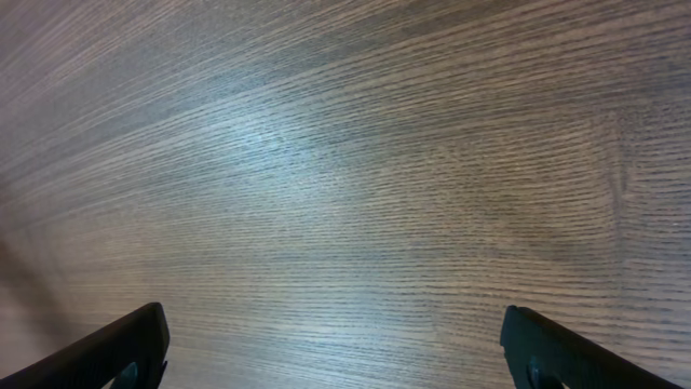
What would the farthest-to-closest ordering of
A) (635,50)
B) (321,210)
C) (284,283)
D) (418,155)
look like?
(284,283) > (321,210) > (418,155) > (635,50)

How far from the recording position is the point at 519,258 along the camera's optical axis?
149mm

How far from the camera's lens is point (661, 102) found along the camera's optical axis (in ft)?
0.389

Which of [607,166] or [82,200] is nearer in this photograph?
[607,166]

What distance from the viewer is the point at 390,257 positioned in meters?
0.176

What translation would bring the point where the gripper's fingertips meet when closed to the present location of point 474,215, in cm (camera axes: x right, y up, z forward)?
(5.8, 2.5, 5.9)

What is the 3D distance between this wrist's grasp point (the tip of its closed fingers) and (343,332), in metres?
0.113

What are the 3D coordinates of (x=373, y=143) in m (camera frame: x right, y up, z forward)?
(0.015, 0.024, 0.167)

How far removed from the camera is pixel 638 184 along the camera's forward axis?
0.413ft

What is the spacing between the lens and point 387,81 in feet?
0.519

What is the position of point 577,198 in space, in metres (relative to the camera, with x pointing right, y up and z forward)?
(0.091, -0.002, 0.135)

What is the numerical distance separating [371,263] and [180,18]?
0.582ft

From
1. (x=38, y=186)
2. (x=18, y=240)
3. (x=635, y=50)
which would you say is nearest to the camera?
(x=635, y=50)

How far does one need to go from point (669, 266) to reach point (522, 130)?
0.236 feet

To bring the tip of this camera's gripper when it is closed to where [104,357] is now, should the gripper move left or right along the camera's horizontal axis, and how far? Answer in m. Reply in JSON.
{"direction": "left", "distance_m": 0.047}

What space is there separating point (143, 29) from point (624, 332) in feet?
0.972

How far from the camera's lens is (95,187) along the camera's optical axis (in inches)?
10.94

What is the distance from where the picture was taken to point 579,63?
126mm

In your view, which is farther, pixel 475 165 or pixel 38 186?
pixel 38 186

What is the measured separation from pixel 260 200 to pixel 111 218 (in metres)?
0.155

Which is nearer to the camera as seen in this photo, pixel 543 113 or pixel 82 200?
pixel 543 113

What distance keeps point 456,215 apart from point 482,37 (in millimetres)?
74

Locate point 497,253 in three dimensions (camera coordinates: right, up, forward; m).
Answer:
(0.068, -0.026, 0.153)

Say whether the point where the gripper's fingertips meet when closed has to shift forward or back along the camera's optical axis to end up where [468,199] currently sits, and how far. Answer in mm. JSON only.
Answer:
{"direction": "forward", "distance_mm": 59}

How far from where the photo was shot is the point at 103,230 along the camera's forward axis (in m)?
0.286

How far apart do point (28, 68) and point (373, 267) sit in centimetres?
32.4

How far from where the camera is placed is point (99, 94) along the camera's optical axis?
0.824 ft
